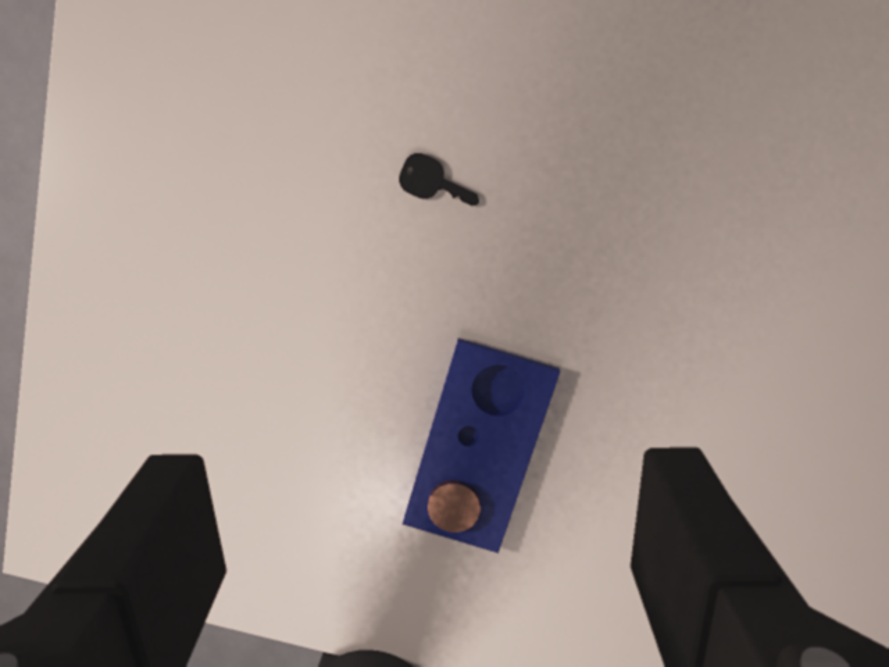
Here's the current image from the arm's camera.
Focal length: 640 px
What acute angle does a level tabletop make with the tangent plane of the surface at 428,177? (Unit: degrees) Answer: 0 deg
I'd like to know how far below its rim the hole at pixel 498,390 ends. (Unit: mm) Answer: 8mm
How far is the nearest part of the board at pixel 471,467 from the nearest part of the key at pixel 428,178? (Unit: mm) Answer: 80mm
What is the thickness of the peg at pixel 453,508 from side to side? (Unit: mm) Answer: 32mm
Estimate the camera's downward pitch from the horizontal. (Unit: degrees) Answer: 78 deg
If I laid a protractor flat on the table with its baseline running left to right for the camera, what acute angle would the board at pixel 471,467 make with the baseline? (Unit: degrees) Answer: 74 deg
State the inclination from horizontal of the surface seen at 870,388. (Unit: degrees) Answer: 0 deg
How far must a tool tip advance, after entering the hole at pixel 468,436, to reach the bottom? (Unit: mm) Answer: 7mm
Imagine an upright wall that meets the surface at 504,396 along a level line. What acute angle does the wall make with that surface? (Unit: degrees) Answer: 90 deg
